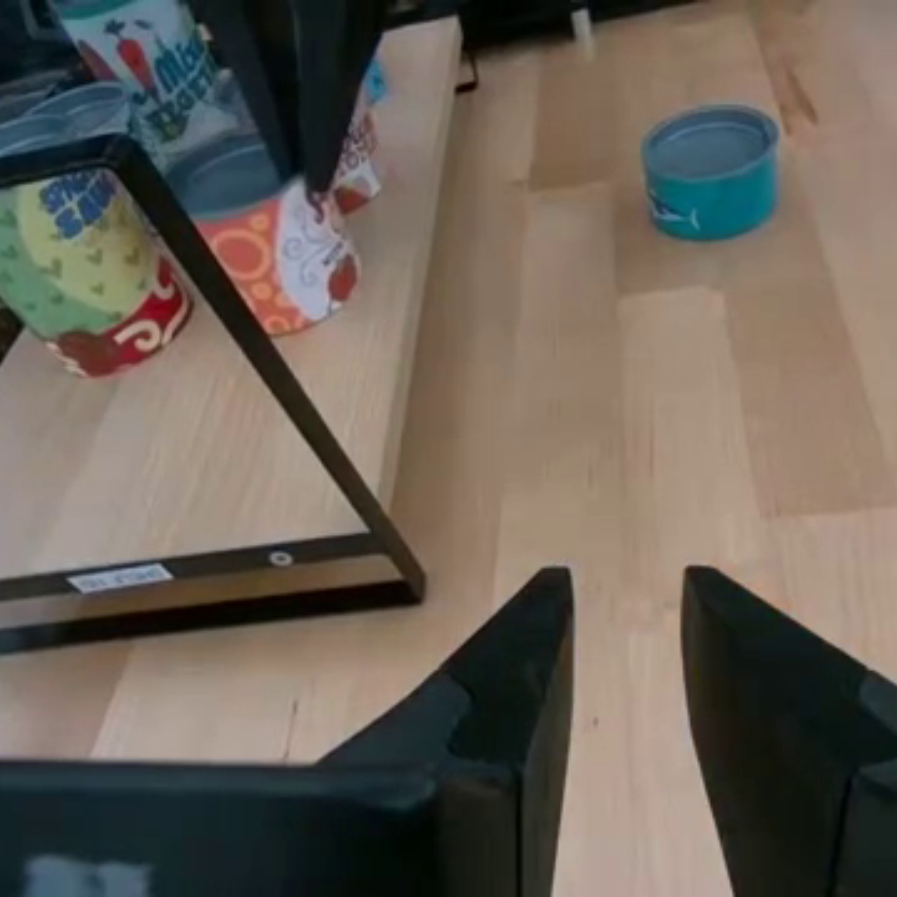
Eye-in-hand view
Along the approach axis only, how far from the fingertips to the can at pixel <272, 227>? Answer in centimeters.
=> The forward distance from the fingertips along the tool axis to the can at pixel <272, 227> is 22.1 centimeters.
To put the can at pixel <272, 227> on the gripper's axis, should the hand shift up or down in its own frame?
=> To aim directly at the can at pixel <272, 227>, the end effector must shift, in its own frame, up.
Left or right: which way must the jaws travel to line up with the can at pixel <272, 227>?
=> Relative to the gripper, the can at pixel <272, 227> is on the left.
